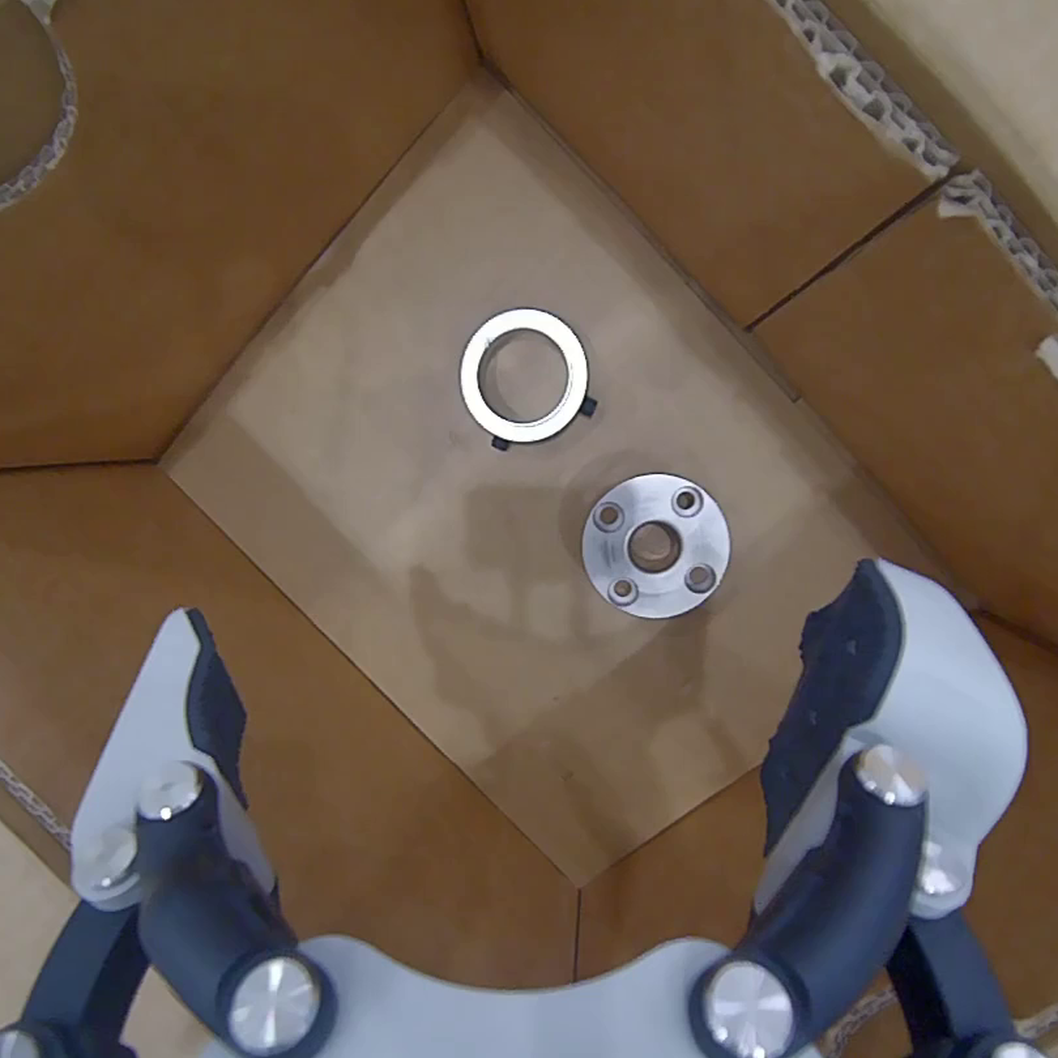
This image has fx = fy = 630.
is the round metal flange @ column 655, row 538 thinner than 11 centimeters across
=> Yes
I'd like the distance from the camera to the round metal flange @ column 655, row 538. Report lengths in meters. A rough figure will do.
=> About 0.25 meters
